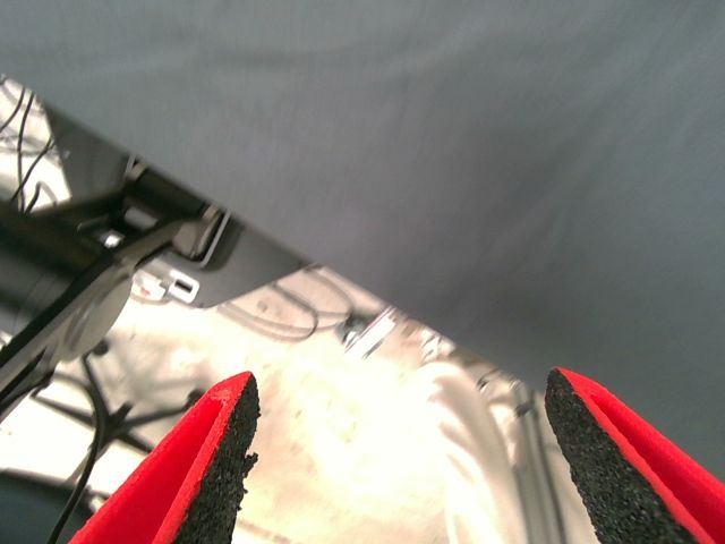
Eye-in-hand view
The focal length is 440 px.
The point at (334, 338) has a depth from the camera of 1447 mm.
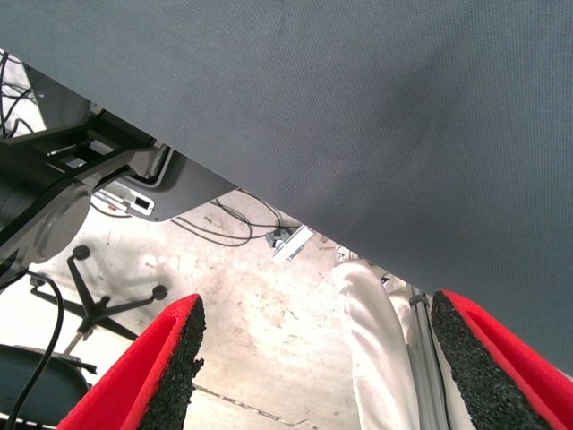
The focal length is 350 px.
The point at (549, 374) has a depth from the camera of 66 mm.
